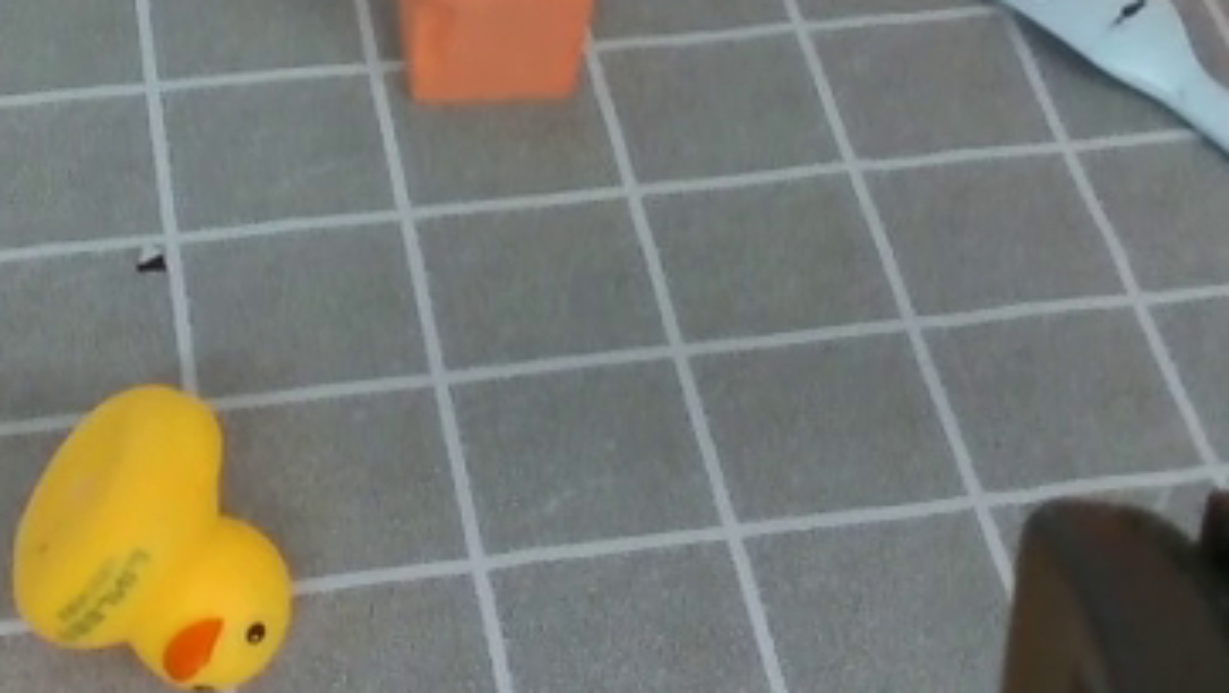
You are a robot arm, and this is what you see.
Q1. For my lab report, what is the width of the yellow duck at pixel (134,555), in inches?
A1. 2

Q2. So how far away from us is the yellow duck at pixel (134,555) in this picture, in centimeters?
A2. 34

